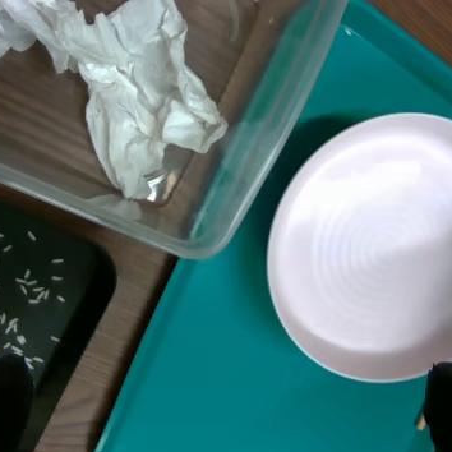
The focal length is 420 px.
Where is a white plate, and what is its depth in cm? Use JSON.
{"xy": [397, 229], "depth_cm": 32.3}
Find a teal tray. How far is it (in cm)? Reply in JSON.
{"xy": [226, 396], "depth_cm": 32.2}
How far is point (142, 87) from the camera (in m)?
0.252
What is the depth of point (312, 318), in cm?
31.5
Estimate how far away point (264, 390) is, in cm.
33.3
